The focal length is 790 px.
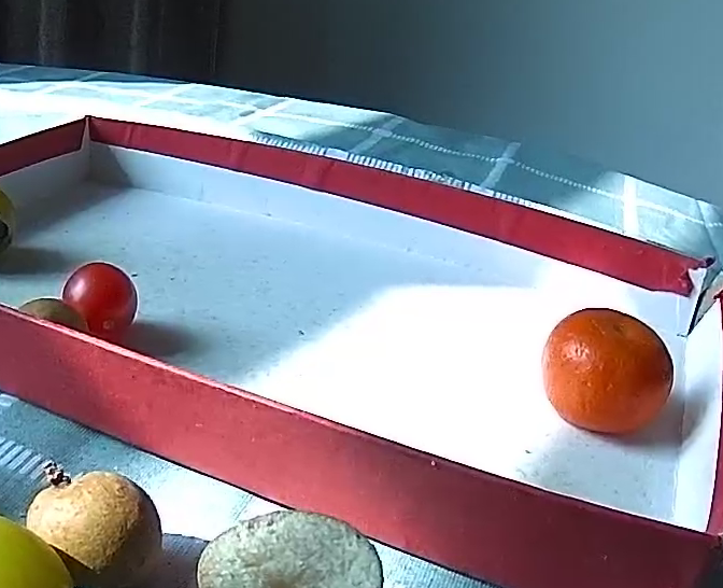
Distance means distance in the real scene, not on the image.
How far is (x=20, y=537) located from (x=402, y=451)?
0.084m

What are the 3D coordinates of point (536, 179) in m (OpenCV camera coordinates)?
(0.116, -0.078, 0.528)

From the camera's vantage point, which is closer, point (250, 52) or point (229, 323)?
point (229, 323)

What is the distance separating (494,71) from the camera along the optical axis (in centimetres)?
113.1

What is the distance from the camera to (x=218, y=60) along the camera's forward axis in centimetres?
136.7

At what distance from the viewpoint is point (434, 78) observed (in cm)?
118.3

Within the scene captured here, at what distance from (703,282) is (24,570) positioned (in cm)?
28.7

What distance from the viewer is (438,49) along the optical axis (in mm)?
1165

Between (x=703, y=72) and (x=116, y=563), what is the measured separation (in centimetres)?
102.0

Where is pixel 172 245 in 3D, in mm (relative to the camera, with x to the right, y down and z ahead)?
(-80, -22, 337)

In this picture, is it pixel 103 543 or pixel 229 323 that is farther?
pixel 229 323

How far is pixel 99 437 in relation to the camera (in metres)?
0.218

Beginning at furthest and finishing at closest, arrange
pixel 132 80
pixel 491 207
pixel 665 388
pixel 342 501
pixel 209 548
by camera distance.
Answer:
pixel 132 80 → pixel 491 207 → pixel 665 388 → pixel 342 501 → pixel 209 548

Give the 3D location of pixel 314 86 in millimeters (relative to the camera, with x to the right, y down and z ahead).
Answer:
(-71, -340, 1291)

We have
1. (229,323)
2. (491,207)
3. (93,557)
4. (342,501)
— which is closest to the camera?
(93,557)

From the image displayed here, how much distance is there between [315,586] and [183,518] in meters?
0.079

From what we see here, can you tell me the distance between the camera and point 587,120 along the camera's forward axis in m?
1.077

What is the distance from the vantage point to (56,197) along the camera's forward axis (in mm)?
379

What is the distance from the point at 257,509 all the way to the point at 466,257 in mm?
183

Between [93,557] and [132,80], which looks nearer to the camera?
[93,557]

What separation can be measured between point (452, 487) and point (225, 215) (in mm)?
229

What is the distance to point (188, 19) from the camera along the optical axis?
1322 millimetres

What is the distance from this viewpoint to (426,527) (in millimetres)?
185
